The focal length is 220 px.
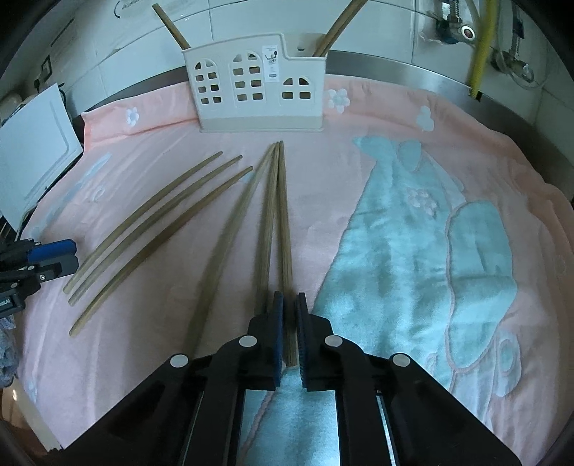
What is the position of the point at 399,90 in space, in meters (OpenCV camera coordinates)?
(0.173, -0.234, 0.245)

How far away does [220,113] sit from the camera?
27.0 cm

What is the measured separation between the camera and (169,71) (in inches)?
11.14

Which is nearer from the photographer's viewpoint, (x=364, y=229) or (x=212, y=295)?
(x=212, y=295)

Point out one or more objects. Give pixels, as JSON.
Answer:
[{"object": "white board", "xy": [32, 158]}]

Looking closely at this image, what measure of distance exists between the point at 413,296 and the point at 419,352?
36 mm

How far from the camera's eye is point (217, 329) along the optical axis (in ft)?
0.39

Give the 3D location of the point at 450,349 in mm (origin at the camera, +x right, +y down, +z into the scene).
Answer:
(103, 66, 99)

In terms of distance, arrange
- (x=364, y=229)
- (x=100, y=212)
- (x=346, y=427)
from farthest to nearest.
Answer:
1. (x=100, y=212)
2. (x=364, y=229)
3. (x=346, y=427)

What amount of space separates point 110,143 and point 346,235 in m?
0.56

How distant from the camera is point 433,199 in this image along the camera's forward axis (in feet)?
0.61

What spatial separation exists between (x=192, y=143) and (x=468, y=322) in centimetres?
36.9

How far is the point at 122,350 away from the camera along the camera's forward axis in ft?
0.35

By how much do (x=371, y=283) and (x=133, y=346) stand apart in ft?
0.54

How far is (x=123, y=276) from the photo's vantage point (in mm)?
143

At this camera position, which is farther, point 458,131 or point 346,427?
point 458,131

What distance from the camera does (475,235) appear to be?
152 millimetres

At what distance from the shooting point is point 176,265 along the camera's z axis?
5.87 inches
